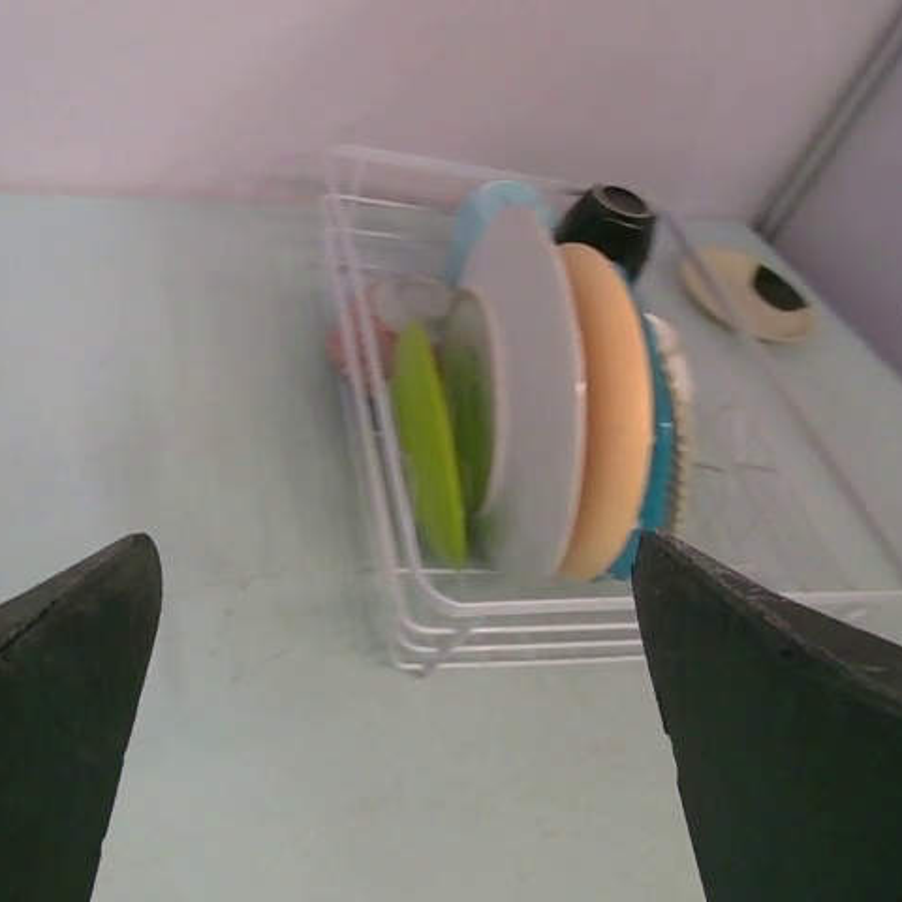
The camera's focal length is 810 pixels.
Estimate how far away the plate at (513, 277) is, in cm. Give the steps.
Actual size ≈ 19.1 cm
Opposite edges: (517, 205), (534, 575)
Apparent size = √((534 − 517)² + (575 − 205)²) = 370 px
Depth = focal length × actual size / apparent size = 810 × 19.1 / 370 = 41.8 cm
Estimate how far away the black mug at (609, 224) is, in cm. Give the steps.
Actual size ≈ 7.0 cm
Opposite edges: (573, 204), (652, 249)
Apparent size = √((652 − 573)² + (249 − 204)²) = 91 px
Depth = focal length × actual size / apparent size = 810 × 7.0 / 91 = 62.3 cm
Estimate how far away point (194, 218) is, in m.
0.69
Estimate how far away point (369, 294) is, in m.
0.56
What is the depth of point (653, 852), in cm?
43.1
